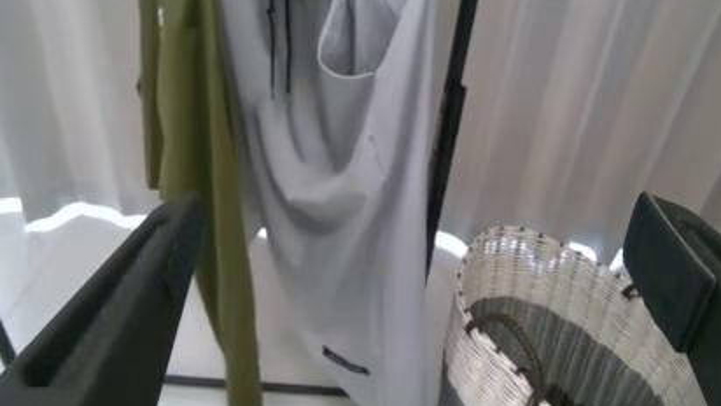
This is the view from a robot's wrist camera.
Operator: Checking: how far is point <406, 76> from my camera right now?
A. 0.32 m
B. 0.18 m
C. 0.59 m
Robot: C
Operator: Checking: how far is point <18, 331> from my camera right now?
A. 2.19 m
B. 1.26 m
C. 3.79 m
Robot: B
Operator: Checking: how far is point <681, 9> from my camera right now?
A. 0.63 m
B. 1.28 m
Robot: B
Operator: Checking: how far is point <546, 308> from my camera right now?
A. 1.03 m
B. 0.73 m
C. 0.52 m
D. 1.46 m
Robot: A
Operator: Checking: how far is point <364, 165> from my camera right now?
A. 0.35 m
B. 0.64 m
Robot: B
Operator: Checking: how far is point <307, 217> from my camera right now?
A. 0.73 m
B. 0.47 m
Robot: A
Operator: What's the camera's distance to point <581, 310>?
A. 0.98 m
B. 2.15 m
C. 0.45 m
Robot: A
